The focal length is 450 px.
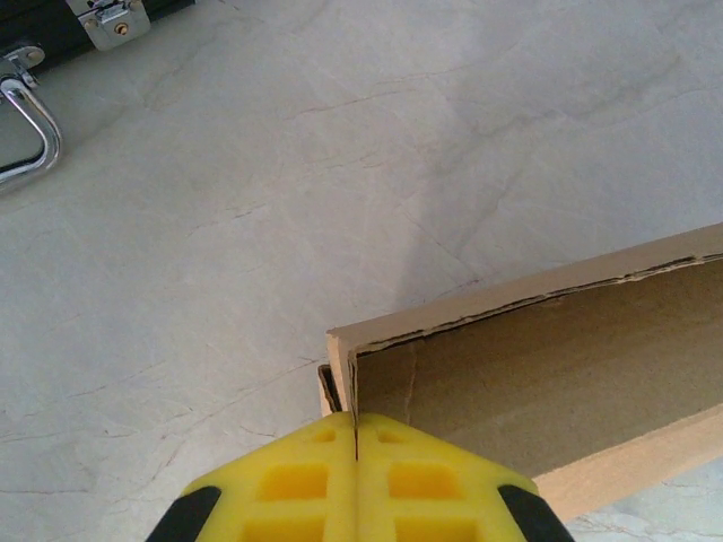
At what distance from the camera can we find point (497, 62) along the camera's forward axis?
10.00 inches

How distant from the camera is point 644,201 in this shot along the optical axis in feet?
0.861

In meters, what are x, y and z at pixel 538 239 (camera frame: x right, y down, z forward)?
(0.102, -0.018, 0.247)

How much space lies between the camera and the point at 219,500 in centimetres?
6.0

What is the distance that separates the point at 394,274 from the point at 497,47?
0.147 m

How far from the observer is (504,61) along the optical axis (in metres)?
0.255

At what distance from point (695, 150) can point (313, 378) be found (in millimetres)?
271

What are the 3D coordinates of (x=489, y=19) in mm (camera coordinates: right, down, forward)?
(78, -147, 256)

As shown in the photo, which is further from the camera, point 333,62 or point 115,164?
point 333,62

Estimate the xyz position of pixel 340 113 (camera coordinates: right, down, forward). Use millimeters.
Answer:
(-8, -84, 234)

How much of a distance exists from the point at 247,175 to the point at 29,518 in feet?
0.593

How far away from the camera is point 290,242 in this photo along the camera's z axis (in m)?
0.222

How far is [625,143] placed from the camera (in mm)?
264

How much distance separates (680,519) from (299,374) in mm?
228

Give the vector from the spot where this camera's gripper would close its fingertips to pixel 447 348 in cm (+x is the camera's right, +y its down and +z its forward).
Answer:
(2.1, -1.8, 1.0)

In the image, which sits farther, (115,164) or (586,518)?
(586,518)

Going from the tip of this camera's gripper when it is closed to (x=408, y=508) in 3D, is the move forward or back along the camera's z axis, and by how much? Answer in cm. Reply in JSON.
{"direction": "back", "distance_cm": 3.4}

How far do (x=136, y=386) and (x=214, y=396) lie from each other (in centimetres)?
3.5

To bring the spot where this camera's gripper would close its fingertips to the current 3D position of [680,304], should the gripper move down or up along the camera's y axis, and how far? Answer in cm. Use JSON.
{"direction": "up", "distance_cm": 2.7}

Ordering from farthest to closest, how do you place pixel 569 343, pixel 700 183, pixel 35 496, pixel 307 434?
1. pixel 700 183
2. pixel 35 496
3. pixel 569 343
4. pixel 307 434

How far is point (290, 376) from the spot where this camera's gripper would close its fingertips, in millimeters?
128

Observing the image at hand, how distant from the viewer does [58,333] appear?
0.654 ft

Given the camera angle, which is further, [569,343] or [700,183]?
[700,183]

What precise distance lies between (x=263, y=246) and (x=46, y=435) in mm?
127

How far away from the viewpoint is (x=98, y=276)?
0.205m

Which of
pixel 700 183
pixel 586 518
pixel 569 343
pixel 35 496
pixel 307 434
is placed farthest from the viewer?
pixel 700 183

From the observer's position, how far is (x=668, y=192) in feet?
0.873
